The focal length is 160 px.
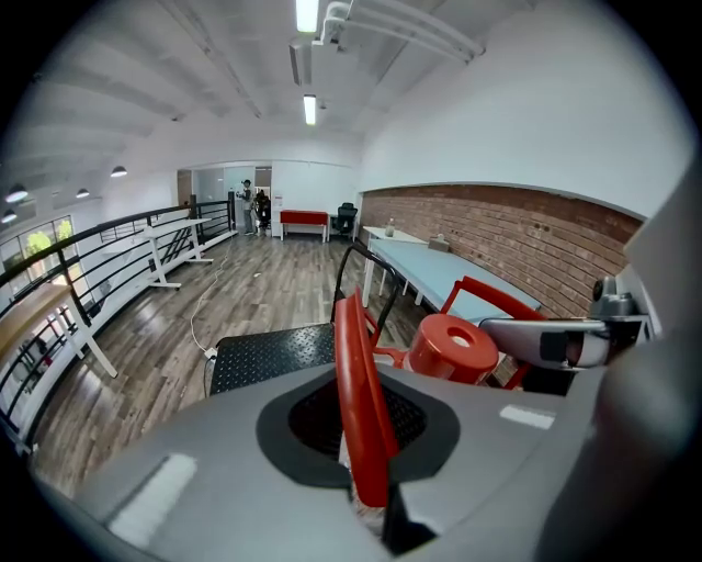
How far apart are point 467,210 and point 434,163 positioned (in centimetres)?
67.6

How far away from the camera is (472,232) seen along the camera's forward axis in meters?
1.201

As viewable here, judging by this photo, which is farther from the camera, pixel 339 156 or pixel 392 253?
pixel 339 156

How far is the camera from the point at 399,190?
7.918ft

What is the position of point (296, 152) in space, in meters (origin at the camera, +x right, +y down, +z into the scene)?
(-1.408, -3.467, 3.681)

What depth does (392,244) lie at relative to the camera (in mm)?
1425

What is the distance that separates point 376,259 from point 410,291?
5.173ft

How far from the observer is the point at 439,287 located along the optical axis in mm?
708

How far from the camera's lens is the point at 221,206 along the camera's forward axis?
11.998ft

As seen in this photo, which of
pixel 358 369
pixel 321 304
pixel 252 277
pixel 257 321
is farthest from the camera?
pixel 252 277

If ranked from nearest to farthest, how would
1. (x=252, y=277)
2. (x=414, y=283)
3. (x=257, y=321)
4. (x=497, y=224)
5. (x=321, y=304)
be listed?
1. (x=414, y=283)
2. (x=497, y=224)
3. (x=257, y=321)
4. (x=321, y=304)
5. (x=252, y=277)

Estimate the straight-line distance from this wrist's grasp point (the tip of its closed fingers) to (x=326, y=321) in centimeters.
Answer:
145.6

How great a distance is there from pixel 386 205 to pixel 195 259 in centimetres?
354.9

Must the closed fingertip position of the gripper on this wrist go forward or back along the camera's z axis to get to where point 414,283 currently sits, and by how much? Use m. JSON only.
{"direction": "forward", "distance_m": 0.713}

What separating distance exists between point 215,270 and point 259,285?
3.145ft

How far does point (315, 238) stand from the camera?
4.452 m

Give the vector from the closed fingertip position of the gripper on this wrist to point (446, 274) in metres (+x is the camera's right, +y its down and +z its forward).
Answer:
(0.559, -0.085, 0.764)

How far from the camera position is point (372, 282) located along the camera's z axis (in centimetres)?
235.6

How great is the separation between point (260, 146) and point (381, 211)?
376.8 centimetres

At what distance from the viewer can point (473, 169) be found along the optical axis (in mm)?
1002

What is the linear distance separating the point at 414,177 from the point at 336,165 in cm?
312.9

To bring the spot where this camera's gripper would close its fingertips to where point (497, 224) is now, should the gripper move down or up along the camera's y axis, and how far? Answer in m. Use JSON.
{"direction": "up", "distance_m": 0.475}

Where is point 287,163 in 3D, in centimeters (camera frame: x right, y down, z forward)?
(-165.9, -319.9, 378.5)

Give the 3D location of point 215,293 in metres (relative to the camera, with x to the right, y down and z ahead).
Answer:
(-1.560, 0.154, 1.621)

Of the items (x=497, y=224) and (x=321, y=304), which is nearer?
(x=497, y=224)

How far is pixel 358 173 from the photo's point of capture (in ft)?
13.816

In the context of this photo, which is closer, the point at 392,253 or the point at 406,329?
the point at 392,253
